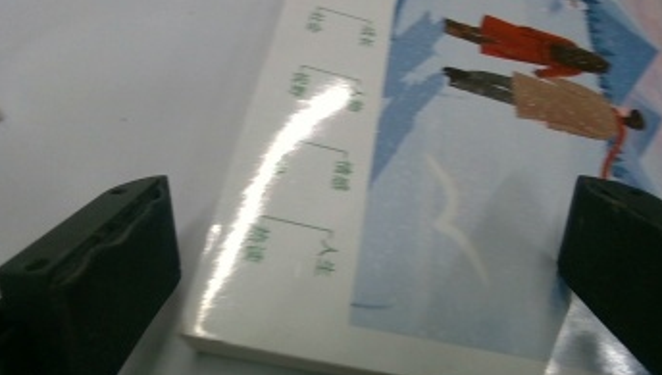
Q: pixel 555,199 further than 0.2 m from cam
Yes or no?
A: No
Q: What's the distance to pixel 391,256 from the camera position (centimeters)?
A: 9.2
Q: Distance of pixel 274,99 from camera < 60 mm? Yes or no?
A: No
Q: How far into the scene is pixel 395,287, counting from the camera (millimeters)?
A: 89
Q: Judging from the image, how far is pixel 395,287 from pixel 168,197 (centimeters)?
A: 5.1
